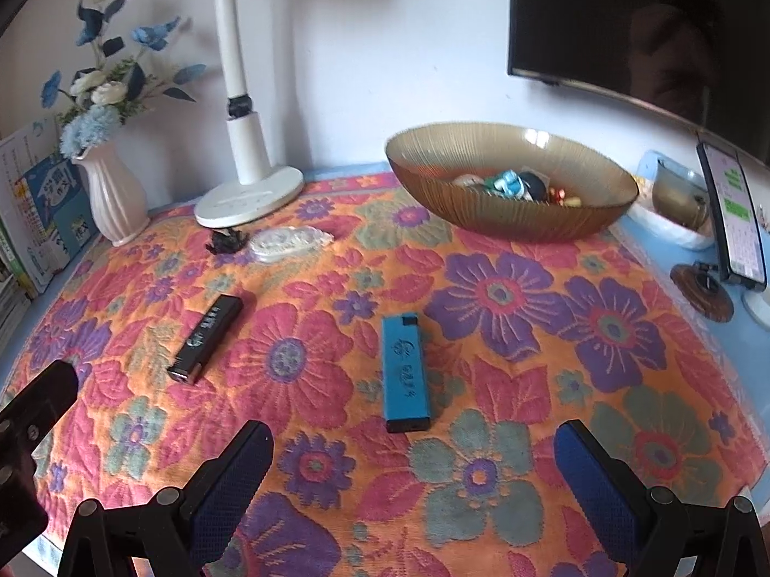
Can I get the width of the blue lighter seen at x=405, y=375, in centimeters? 2.4 centimeters.
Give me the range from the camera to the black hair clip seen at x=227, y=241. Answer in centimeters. 30.1 centimeters.
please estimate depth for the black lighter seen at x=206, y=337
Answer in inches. 8.3 inches.
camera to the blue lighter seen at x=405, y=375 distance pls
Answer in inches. 7.4 inches.
